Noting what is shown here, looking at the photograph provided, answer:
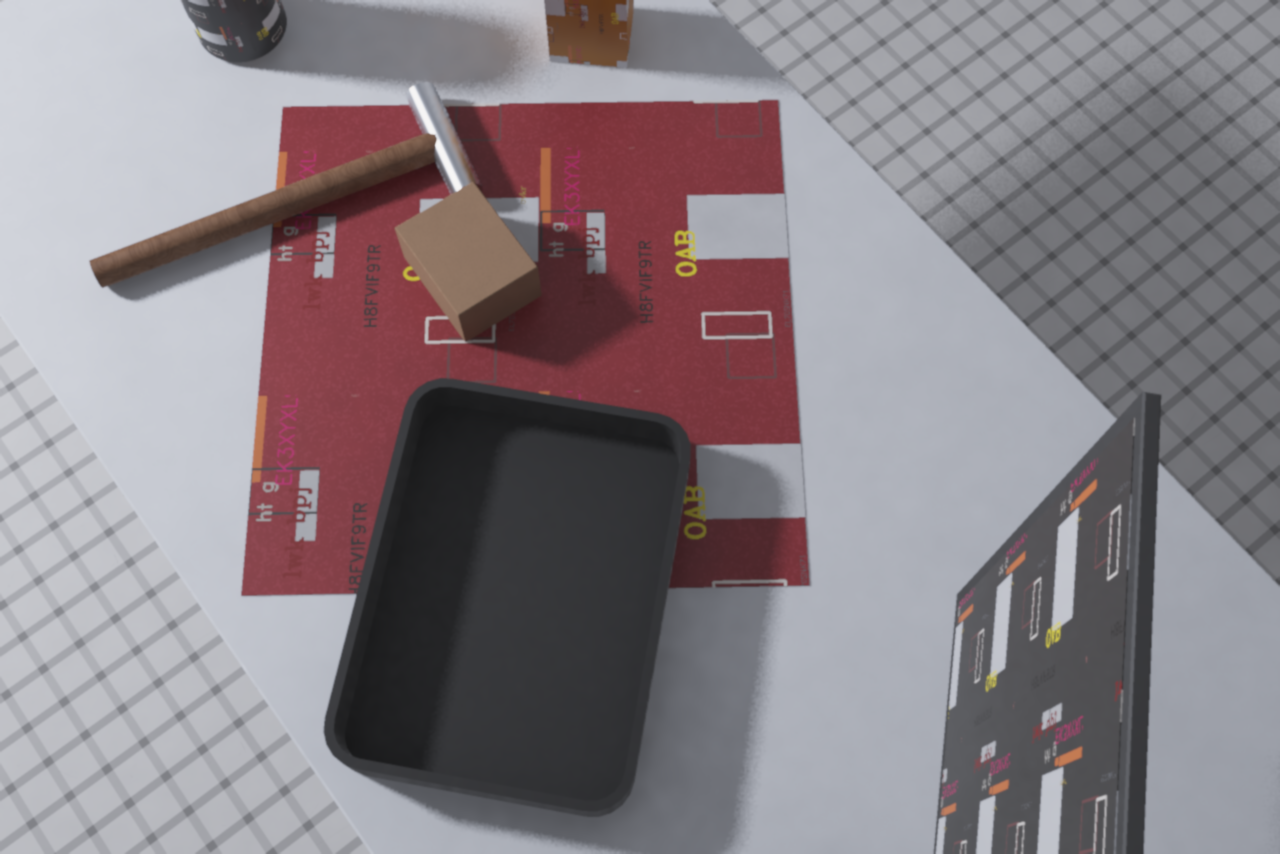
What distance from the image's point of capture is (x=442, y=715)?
39.96 inches

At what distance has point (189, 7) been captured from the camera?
3.789 ft

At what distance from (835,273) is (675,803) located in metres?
0.451

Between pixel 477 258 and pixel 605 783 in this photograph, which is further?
pixel 477 258

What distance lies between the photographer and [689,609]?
104.8 centimetres

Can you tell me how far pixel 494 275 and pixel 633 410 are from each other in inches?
6.17

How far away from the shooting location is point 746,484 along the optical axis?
1.083 m

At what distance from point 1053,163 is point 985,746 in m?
1.338

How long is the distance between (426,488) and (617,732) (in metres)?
0.241

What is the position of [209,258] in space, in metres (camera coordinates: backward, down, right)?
(-1.152, -0.141, -0.361)

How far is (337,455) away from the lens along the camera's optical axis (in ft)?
3.576

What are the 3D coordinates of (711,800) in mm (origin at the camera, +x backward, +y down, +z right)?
(-998, 271, 52)

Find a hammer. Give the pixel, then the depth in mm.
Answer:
[304,193], 1146 mm

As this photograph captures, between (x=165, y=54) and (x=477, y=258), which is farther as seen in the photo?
(x=165, y=54)

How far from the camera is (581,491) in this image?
1077 millimetres

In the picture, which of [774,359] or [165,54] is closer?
[774,359]

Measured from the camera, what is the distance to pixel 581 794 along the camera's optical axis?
99.6 cm

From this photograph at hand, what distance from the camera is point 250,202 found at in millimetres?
1142
